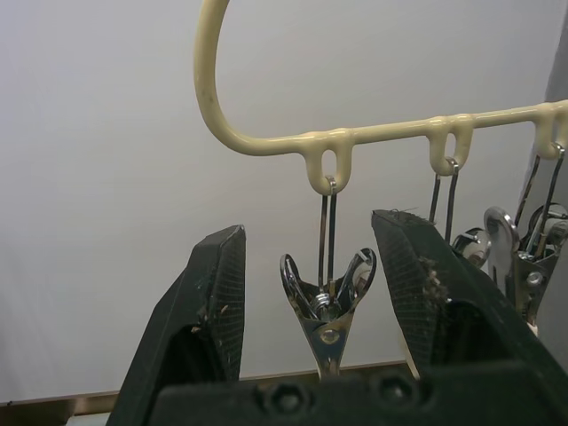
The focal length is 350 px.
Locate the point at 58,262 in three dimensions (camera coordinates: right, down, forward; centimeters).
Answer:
(-51.5, 11.0, 74.7)

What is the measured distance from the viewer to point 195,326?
0.064 metres

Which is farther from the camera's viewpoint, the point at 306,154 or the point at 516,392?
the point at 306,154

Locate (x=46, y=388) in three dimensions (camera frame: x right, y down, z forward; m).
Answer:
(-0.620, 0.444, 0.852)

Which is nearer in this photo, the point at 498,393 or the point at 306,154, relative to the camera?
the point at 498,393

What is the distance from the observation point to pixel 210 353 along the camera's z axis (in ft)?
0.219

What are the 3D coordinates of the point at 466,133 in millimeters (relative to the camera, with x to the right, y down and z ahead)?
(86, -39, 170)

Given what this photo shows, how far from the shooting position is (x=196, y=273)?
0.245 feet

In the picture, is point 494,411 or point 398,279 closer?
point 494,411

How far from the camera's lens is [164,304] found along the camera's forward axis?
69 millimetres

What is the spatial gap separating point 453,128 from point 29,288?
0.918 metres

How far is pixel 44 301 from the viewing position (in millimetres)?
774

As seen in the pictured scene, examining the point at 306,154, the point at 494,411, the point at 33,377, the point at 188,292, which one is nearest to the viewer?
the point at 494,411

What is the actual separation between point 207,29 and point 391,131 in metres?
0.101

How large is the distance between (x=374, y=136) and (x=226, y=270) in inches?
4.24

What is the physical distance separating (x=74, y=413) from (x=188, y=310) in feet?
3.660

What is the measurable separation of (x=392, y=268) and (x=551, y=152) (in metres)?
0.150

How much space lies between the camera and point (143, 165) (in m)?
0.701

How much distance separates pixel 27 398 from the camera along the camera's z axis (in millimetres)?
853

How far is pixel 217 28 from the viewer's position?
0.330 ft

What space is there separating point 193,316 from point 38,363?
103.1 centimetres

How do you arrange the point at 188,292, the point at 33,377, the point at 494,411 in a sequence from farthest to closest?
the point at 33,377
the point at 188,292
the point at 494,411

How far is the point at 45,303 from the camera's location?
2.547 feet
